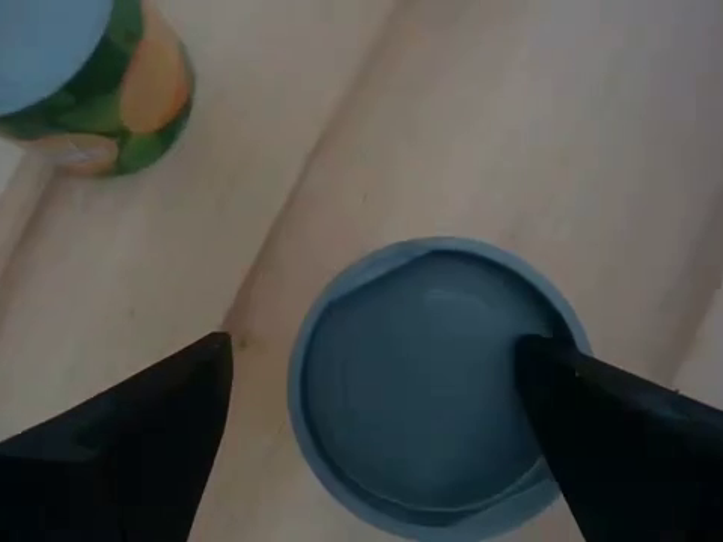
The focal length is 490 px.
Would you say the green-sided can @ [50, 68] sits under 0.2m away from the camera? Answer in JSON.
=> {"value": true}
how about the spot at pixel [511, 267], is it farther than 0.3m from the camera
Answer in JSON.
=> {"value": false}
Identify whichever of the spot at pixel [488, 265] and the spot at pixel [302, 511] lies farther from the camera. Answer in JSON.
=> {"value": "spot at pixel [302, 511]"}
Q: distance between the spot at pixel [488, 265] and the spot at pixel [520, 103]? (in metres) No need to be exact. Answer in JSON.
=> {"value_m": 0.08}
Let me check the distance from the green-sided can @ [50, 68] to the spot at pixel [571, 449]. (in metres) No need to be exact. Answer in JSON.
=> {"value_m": 0.14}
